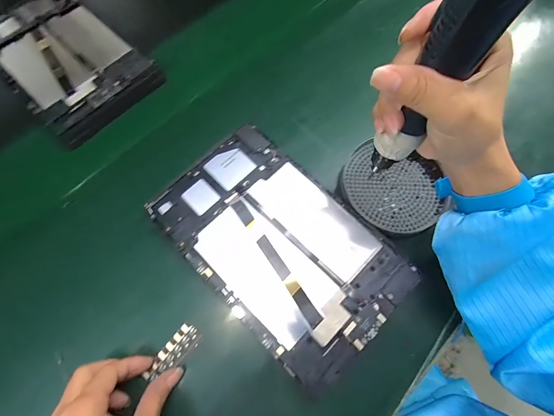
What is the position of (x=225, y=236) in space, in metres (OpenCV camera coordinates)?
(-0.051, 0.028, 0.290)

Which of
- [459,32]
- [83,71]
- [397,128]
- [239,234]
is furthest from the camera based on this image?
[83,71]

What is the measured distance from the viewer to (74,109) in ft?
1.161

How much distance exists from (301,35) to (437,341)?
1.509 ft

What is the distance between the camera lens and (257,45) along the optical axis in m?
0.476

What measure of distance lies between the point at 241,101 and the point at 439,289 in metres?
0.340

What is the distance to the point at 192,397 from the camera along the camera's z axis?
0.267 m

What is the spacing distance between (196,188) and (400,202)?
0.727 feet

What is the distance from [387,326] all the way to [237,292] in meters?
0.156

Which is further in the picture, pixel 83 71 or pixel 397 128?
pixel 83 71

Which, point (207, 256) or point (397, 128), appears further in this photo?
point (207, 256)

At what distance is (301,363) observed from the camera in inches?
10.00

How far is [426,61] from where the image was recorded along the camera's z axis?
183 mm

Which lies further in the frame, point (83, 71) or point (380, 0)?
point (380, 0)

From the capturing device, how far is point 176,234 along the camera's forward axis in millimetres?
289

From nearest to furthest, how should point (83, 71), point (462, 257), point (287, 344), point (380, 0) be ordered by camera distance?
point (462, 257), point (287, 344), point (83, 71), point (380, 0)

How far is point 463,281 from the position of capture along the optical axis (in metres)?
0.243

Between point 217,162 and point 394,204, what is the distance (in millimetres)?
199

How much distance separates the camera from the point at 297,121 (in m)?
0.362

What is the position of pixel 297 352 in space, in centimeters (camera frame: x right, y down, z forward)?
(1.8, 12.6, 25.6)

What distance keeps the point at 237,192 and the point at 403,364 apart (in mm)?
234

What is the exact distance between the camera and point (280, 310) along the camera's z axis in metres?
0.269

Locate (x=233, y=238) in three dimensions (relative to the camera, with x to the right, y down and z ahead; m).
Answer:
(-0.044, 0.031, 0.290)
